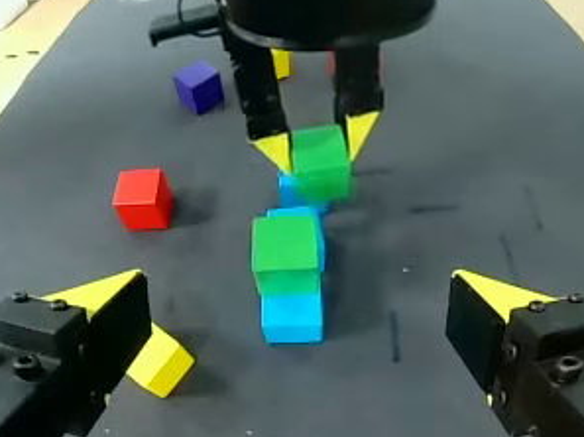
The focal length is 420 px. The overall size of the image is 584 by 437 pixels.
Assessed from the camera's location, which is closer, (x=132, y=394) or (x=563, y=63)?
(x=132, y=394)

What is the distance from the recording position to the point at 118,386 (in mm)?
212

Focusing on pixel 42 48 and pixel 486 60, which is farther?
pixel 42 48

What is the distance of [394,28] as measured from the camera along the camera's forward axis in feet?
0.324

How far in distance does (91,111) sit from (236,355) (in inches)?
10.57

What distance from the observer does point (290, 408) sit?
20.5 centimetres

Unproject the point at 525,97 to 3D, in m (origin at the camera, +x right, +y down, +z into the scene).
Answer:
(0.220, -0.105, 0.333)

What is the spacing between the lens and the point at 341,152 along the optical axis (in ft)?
0.716

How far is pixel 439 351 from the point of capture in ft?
0.708

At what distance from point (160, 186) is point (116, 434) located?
0.160 metres

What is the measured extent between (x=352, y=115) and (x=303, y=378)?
144 millimetres

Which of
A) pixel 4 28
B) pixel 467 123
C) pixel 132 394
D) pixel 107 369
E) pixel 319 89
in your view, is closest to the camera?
pixel 107 369

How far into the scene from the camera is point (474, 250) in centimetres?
25.0

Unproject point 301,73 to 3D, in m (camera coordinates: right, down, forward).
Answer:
(0.009, -0.133, 0.367)

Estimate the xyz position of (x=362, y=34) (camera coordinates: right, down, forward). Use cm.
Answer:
(1.8, -4.7, 9.8)

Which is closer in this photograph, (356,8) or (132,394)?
(356,8)

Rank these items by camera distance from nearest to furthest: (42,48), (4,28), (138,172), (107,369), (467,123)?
(107,369) < (138,172) < (467,123) < (42,48) < (4,28)

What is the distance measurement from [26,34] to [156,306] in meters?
2.627

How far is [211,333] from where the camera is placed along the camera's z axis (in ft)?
0.761

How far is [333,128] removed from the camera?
226mm

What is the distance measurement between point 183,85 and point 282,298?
206 mm

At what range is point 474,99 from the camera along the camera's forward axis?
33.5 cm

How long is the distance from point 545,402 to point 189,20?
178mm
